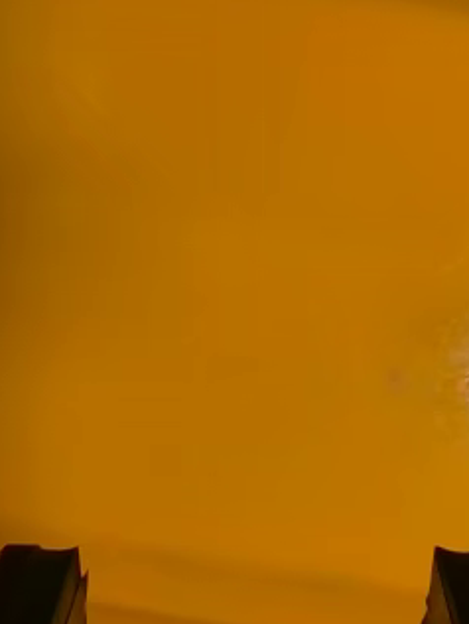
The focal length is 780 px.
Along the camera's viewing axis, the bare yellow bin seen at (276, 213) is 212 mm out.
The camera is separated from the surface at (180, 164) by 206 mm.
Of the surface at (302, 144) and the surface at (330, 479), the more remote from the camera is the surface at (330, 479).
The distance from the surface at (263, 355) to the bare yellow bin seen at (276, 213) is 50 mm.
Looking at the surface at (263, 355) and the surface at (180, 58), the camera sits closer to the surface at (180, 58).
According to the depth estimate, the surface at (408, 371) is 240 mm from the camera.
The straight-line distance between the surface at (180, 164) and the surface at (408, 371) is 95 mm.
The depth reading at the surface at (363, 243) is 214 mm.
